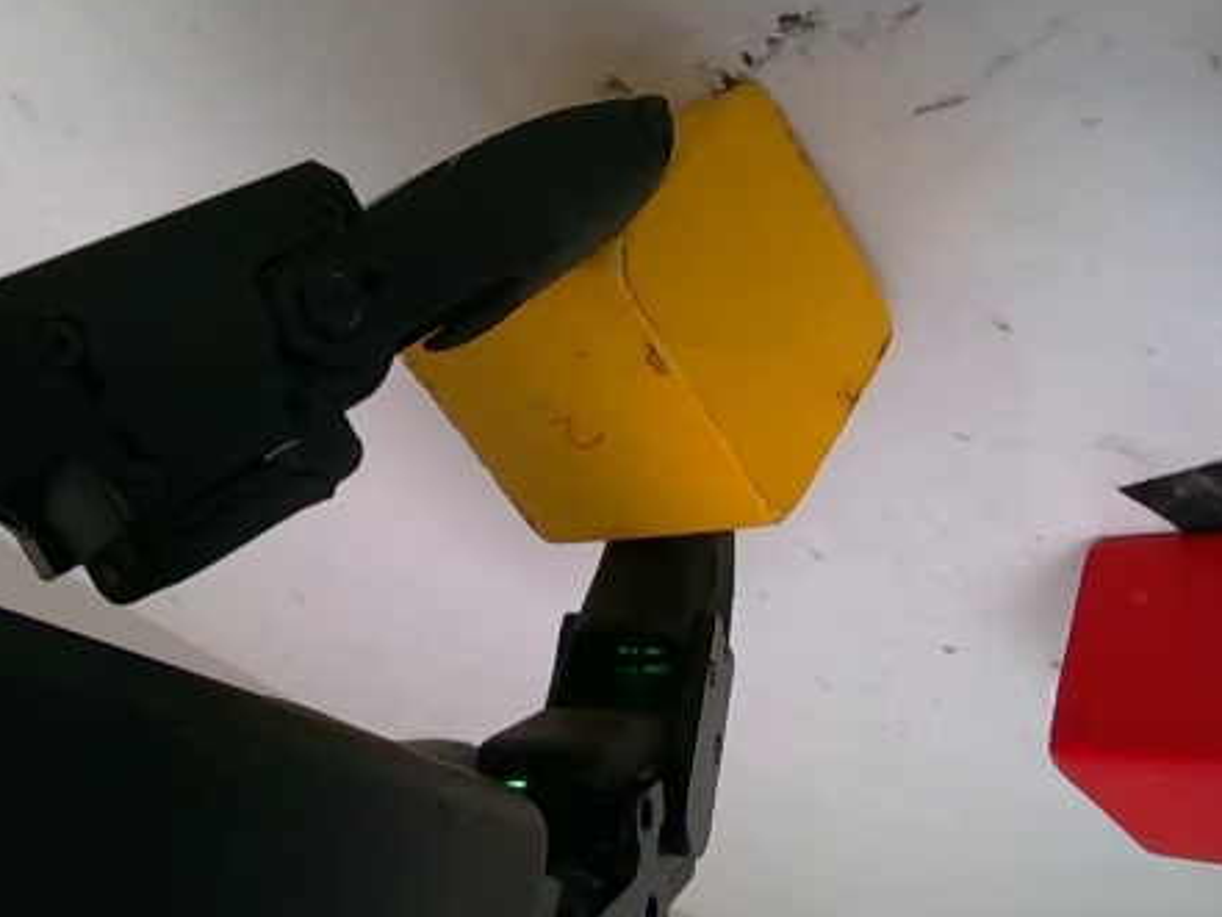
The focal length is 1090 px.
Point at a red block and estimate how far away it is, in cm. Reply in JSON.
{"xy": [1192, 680], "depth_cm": 18.1}
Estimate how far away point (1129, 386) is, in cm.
17.5
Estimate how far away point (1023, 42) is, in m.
0.134
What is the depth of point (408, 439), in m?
0.305
